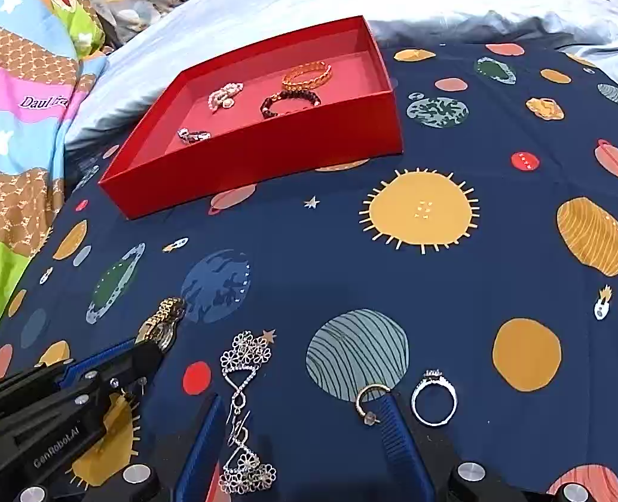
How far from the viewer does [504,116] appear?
0.26 meters

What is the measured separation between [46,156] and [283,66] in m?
0.39

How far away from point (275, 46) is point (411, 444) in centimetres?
44.5

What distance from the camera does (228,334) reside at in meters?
0.20

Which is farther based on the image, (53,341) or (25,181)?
(25,181)

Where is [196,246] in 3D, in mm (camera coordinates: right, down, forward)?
(-78, -5, 252)

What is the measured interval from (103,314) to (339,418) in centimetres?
19.3

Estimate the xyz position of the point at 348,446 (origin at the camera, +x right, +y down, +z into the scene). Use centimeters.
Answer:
(1.7, 8.2, 14.0)

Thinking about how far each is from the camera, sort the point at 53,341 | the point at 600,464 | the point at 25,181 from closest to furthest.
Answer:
the point at 600,464
the point at 53,341
the point at 25,181

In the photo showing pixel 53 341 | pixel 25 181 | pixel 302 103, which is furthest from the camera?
pixel 25 181

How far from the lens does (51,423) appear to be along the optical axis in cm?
10.8

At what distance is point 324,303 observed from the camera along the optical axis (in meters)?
0.19

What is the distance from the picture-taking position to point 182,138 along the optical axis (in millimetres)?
374

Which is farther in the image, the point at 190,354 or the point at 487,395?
the point at 190,354

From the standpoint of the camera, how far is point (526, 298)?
0.518 feet

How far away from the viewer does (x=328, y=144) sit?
0.815 feet

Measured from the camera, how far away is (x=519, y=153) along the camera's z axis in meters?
0.22

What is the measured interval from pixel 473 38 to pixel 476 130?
0.785 ft

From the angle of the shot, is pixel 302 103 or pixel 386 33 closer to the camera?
pixel 302 103

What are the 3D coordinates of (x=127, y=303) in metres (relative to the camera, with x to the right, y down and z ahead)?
(-0.129, 0.034, 0.239)

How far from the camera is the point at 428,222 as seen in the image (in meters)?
0.20

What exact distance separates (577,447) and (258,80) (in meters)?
0.47

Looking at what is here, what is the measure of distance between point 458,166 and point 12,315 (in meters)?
0.43
